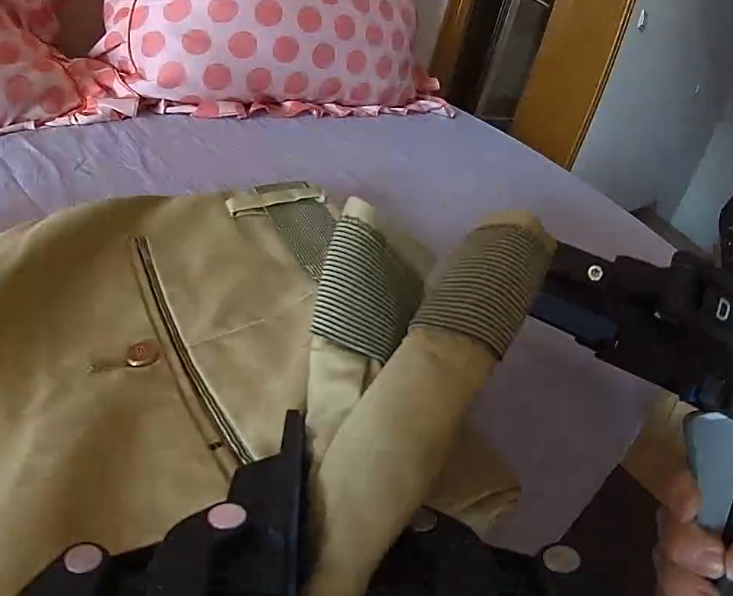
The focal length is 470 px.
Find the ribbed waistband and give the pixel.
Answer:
(364, 296)

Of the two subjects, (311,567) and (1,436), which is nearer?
(311,567)

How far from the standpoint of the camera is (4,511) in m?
0.086

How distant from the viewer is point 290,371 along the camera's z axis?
15.5 cm

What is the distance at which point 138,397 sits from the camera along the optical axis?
5.27 inches

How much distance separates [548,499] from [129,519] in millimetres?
160

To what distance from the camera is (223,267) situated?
0.188m

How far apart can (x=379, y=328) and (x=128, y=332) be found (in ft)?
0.298

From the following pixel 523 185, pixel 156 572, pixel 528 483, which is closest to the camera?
pixel 156 572

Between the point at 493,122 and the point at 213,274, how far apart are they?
1731 millimetres

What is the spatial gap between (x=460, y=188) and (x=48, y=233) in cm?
33.9

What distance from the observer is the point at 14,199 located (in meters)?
0.232

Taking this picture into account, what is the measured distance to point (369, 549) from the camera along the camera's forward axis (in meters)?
0.073

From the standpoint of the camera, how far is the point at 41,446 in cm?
10.6

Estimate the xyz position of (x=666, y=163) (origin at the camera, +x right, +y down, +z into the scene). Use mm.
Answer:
(2069, -920, 2620)

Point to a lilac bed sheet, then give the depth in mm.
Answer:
(250, 160), 346 mm

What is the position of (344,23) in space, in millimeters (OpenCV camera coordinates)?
(-17, -290, 433)

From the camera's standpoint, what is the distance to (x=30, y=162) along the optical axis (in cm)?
26.9

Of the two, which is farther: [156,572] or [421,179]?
[421,179]
